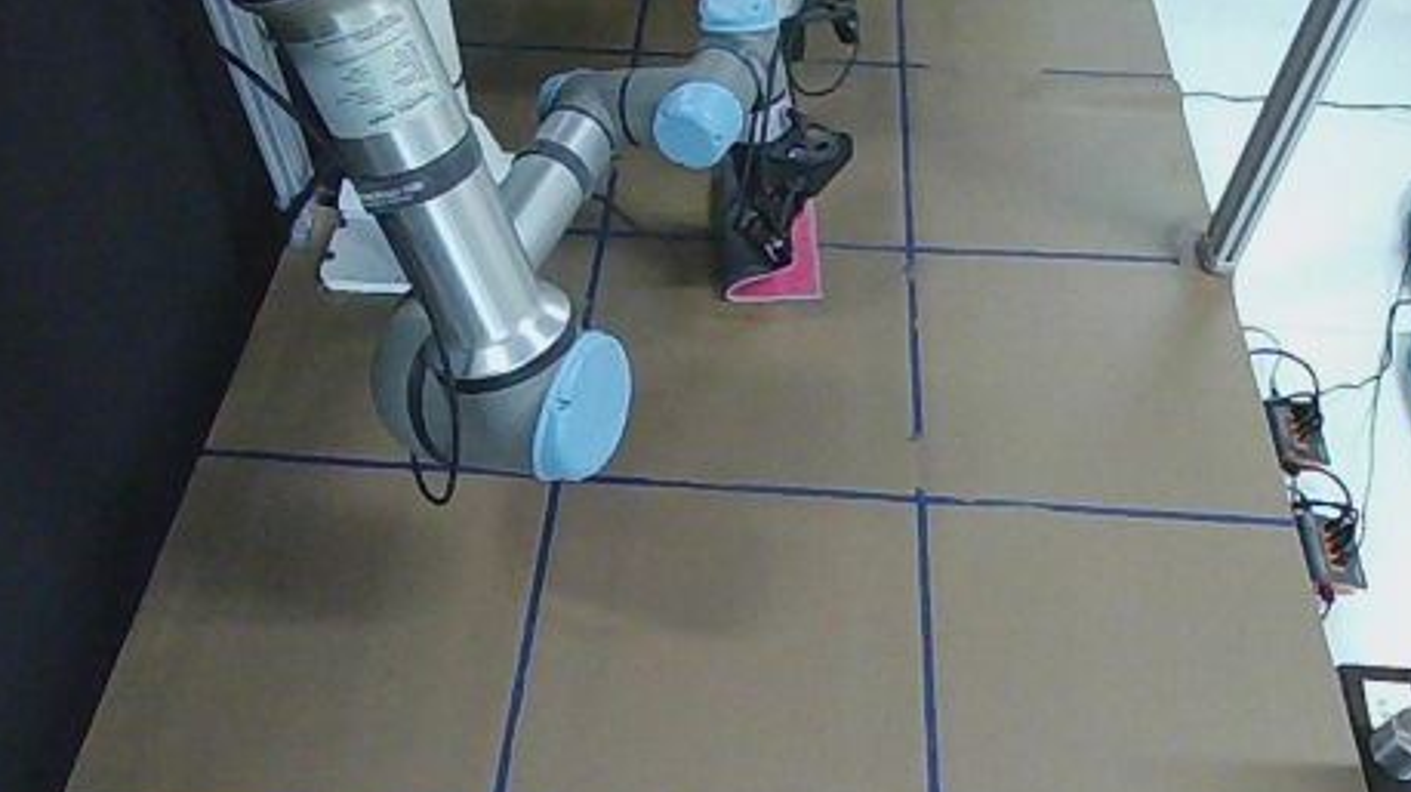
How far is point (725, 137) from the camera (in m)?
1.075
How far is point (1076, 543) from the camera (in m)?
1.204
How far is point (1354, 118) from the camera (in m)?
1.793
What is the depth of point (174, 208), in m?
1.353
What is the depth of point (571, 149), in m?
1.090
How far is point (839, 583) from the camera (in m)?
1.175
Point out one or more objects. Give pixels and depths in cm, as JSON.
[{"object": "pink towel with white edge", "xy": [802, 278], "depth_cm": 141.1}, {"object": "aluminium frame post", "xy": [1298, 106], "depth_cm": 123.4}, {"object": "silver metal cylinder", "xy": [1409, 744], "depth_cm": 108.2}, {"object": "black power strip", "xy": [1295, 420], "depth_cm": 137.7}]
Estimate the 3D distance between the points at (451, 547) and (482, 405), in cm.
38.6
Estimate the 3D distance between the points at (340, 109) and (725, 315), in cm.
74.2
